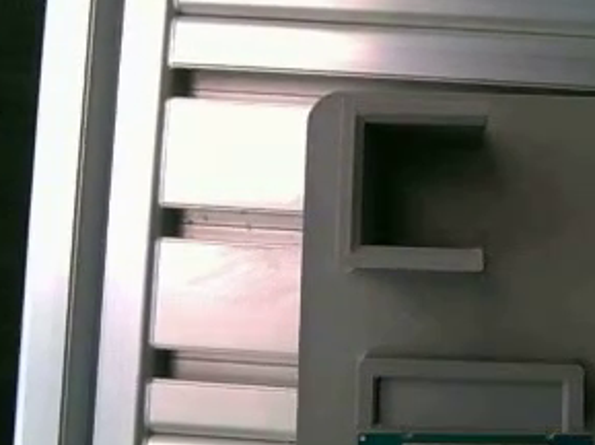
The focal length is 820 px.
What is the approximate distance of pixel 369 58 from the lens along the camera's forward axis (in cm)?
23.1

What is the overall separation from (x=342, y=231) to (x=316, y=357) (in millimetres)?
53

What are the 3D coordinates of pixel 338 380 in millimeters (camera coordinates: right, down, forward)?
(12, 42, 222)

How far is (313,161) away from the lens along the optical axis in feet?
0.745

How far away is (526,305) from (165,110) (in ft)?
0.379

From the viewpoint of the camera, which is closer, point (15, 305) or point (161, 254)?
point (161, 254)

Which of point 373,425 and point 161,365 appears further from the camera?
point 161,365

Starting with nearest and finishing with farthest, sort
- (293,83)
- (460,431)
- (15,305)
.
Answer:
1. (460,431)
2. (293,83)
3. (15,305)

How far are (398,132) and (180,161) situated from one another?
0.070m

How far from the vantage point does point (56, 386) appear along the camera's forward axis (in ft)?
0.798

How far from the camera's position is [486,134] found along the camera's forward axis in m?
0.218

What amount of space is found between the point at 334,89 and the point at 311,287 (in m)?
0.057

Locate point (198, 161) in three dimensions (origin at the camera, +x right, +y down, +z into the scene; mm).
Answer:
(-27, -17, 239)

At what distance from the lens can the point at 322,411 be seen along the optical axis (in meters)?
0.222

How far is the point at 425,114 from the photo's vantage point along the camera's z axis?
0.185 m

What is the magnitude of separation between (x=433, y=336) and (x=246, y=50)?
97mm

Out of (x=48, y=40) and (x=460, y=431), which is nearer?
(x=460, y=431)

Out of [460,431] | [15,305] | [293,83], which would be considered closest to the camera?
[460,431]

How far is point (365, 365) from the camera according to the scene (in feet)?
0.689

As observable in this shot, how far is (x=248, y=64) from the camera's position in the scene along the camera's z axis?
0.779ft

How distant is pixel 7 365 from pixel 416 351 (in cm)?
102.9

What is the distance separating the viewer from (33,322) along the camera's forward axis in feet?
0.803

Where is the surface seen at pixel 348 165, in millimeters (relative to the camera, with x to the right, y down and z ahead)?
(12, -13, 183)
